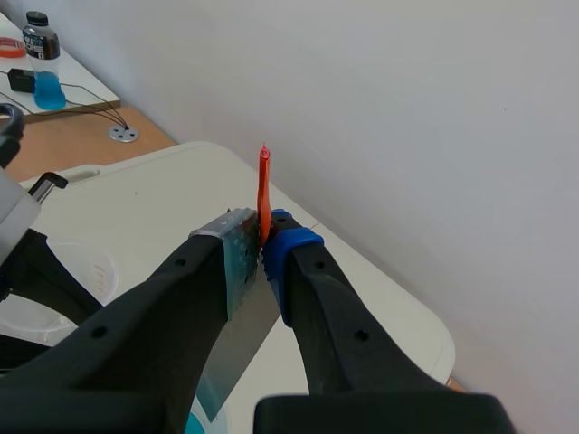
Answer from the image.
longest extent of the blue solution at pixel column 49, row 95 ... 9.1 centimeters
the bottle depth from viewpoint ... 79.1 centimeters
